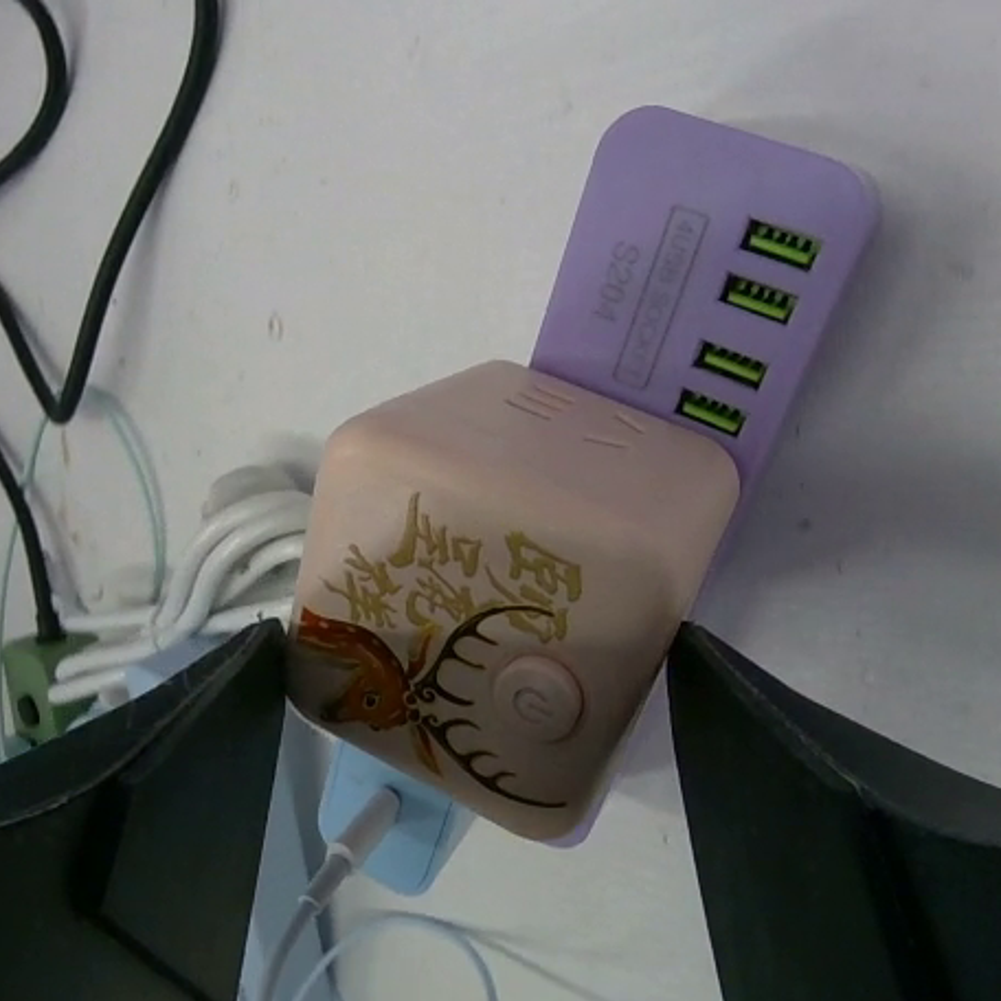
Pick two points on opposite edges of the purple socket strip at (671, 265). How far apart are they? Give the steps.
True size ≈ 4.8 cm
Edge pixels: (575, 221), (822, 335)
Size in the image = √((822 - 575)² + (335 - 221)²) = 272 px
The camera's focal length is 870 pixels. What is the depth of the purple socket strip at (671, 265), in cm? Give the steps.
Depth = focal length · true size / size in the image = 870 · 4.8 / 272 = 15.4 cm
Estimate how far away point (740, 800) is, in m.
0.11
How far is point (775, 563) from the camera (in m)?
0.19
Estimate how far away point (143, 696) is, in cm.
10.8
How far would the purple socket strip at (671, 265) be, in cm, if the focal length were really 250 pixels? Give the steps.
Depth = focal length · true size / size in the image = 250 · 4.8 / 272 = 4.4 cm
